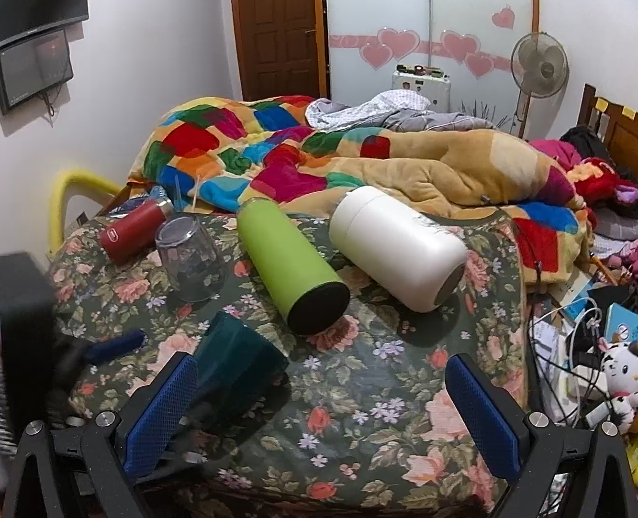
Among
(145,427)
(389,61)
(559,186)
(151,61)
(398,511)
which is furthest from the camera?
(389,61)

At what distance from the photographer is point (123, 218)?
37.0 cm

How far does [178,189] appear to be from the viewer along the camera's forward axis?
652 mm

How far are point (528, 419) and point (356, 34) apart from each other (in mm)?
2188

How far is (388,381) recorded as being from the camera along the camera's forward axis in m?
0.238

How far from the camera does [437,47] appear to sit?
1.490m

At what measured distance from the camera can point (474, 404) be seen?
0.277 ft

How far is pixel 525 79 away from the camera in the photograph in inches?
42.99

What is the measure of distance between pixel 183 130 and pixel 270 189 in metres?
0.408

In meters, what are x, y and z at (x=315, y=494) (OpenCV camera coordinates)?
(-0.003, 0.180, 0.174)

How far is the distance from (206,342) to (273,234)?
0.134m

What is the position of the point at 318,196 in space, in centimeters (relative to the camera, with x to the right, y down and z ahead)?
(-0.2, -12.4, 58.3)

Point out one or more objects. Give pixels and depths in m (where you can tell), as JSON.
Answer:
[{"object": "white flask", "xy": [397, 247], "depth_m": 0.256}, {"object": "bedspread", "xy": [376, 388], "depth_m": 0.235}, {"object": "teal cup", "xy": [237, 364], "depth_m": 0.198}, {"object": "patchwork quilt", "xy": [280, 159], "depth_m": 0.680}, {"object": "green bottle", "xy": [292, 264], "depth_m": 0.266}, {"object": "clear glass", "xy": [190, 259]}]

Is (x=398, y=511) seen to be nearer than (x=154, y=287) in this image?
Yes

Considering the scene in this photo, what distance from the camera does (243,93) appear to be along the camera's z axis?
2.511 m

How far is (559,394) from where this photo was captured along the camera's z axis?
32.9 cm

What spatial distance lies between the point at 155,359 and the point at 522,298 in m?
0.472

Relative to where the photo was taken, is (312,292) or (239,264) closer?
(312,292)
